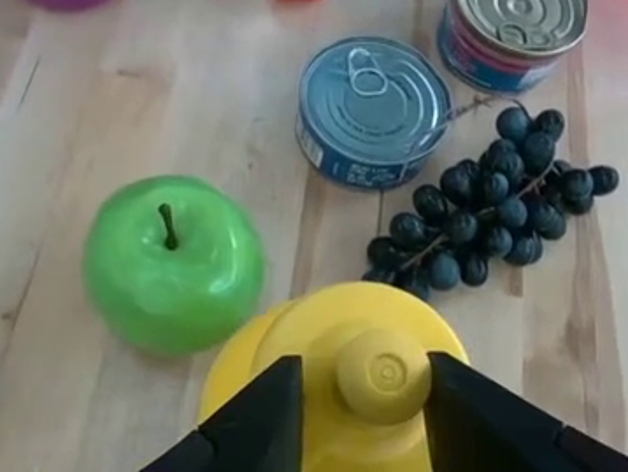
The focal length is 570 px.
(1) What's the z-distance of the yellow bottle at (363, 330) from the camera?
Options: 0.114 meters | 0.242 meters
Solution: 0.114 meters
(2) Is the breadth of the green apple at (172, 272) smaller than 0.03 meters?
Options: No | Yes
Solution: No
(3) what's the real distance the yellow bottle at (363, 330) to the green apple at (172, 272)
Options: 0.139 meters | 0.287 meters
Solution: 0.139 meters
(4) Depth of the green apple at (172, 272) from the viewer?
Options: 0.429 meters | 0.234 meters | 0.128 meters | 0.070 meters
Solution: 0.234 meters
